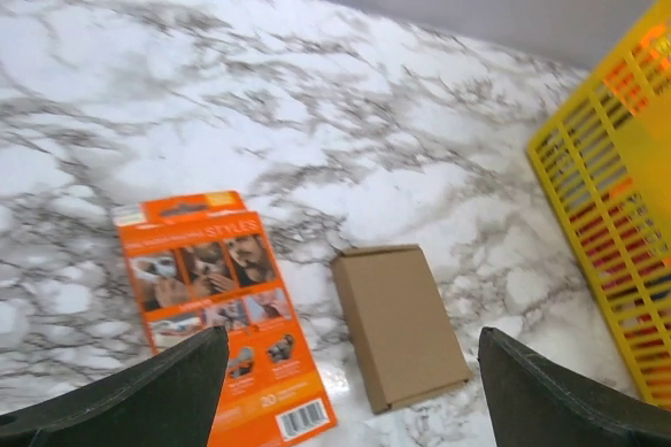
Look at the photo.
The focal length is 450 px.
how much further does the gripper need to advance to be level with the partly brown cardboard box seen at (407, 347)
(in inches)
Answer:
About 4 inches along the axis.
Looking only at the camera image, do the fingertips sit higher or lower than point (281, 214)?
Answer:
The fingertips are lower in the camera image.
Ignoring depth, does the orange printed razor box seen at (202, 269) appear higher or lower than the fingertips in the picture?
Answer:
In the picture, the orange printed razor box seen at (202, 269) appears higher than the fingertips.
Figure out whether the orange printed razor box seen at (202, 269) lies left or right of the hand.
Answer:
Left, I think.
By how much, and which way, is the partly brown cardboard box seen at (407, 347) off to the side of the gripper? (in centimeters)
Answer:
Maybe 4 centimeters right.
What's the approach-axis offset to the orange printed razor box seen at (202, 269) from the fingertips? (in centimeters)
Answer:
13 centimeters more.
